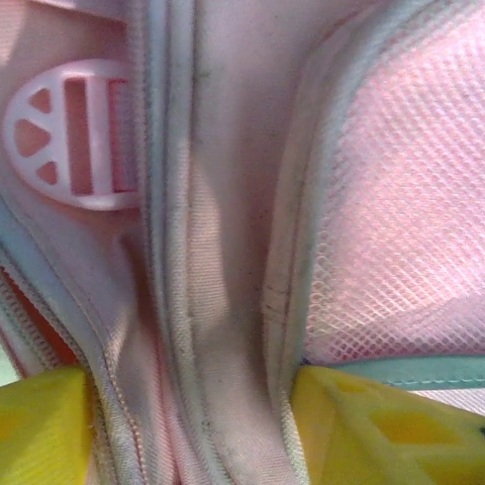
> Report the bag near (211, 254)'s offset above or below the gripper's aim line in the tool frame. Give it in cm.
3cm up
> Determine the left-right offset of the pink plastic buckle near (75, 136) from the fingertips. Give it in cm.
3cm to the left
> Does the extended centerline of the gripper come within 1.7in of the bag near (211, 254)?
yes
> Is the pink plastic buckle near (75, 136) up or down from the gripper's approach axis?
up
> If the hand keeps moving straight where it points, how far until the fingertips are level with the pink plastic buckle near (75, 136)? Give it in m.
~0.02m
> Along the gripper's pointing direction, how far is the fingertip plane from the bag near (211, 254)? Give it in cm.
~1cm
